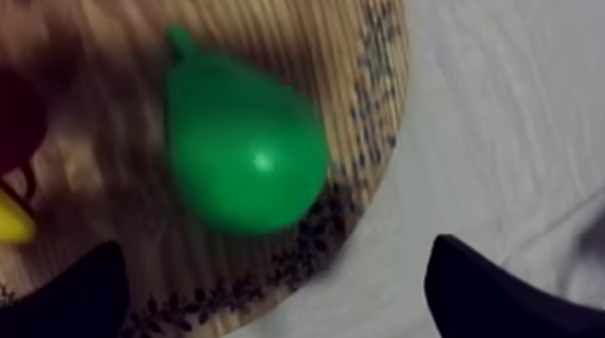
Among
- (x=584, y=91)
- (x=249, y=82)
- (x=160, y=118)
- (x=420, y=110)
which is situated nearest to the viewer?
(x=249, y=82)

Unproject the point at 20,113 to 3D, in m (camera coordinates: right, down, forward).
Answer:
(-0.126, -0.025, 0.169)

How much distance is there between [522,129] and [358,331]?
6.54 inches

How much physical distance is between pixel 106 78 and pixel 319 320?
0.589 feet

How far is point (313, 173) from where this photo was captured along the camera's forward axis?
178mm

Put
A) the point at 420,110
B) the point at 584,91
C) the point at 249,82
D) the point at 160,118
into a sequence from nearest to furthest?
1. the point at 249,82
2. the point at 160,118
3. the point at 420,110
4. the point at 584,91

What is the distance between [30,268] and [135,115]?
0.10m

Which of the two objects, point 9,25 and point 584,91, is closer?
point 9,25

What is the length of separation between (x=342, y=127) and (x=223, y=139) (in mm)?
80

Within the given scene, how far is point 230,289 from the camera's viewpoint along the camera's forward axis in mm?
230

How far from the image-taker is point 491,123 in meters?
0.26

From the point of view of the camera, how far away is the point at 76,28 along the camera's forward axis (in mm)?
201

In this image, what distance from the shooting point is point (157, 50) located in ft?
0.70

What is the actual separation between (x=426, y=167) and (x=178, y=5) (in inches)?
6.46

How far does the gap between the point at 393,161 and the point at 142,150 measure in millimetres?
137

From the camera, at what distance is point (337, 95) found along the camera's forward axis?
0.747 feet

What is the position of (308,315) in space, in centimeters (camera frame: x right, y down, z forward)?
(0.4, 8.5, 24.9)

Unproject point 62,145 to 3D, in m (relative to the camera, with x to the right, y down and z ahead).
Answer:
(-0.125, -0.012, 0.208)

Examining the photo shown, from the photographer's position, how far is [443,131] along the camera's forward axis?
253 mm

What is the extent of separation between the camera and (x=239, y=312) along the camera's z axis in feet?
0.76

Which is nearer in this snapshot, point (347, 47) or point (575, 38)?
point (347, 47)

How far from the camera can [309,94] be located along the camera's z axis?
22.7cm
